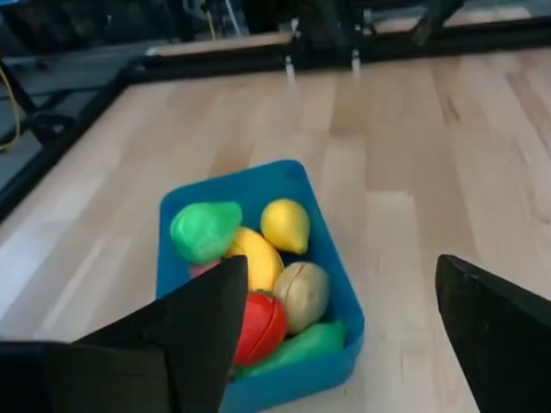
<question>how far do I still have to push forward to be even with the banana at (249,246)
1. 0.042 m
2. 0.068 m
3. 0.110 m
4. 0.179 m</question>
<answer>4.</answer>
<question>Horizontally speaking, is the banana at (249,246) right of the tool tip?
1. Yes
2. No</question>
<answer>2.</answer>
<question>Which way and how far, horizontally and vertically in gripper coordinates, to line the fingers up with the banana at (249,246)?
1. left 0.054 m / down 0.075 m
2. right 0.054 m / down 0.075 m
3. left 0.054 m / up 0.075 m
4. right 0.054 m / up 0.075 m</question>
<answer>1.</answer>
